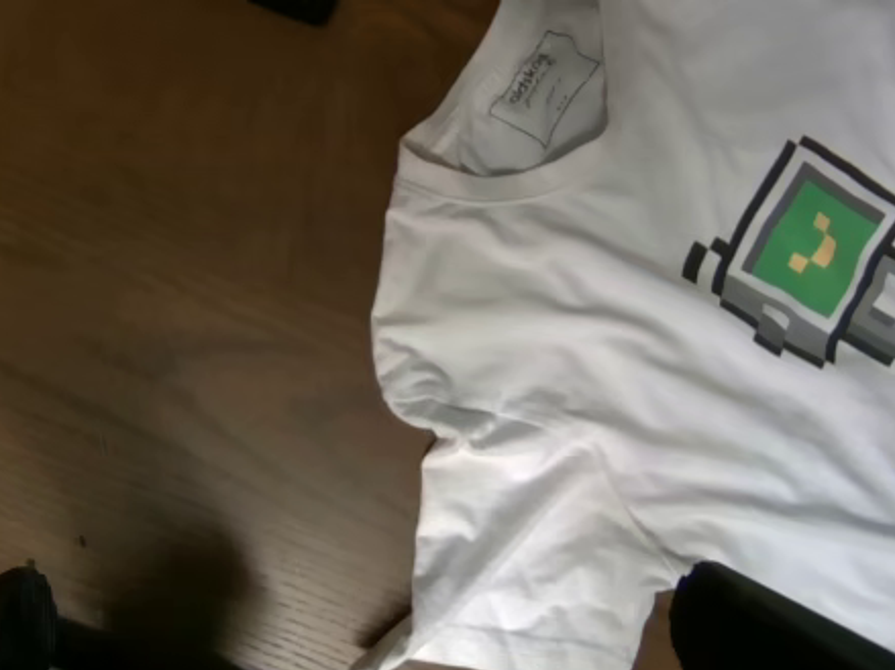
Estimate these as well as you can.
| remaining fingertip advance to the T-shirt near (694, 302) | 26 cm |
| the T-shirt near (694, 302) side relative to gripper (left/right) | Right |
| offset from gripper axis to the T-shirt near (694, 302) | 18 cm to the right, then 5 cm down |
